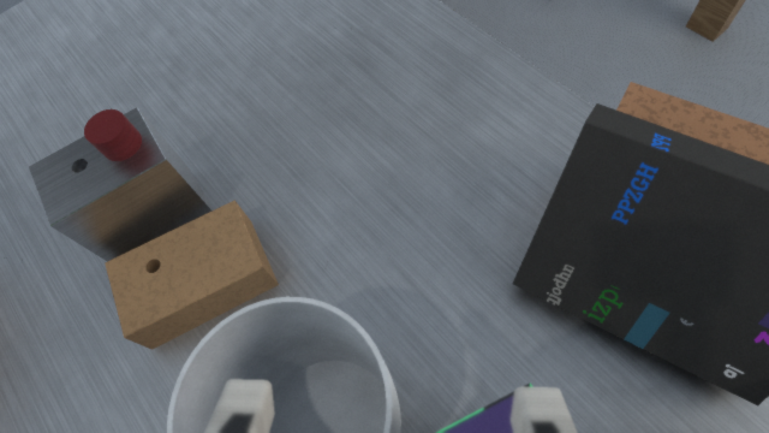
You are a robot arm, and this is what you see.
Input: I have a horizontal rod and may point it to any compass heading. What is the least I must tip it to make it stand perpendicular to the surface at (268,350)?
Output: 3°
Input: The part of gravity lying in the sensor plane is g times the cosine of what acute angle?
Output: 63°
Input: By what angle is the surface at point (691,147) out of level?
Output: 30°
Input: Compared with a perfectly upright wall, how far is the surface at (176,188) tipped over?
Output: 0°
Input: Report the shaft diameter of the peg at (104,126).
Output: 22 millimeters
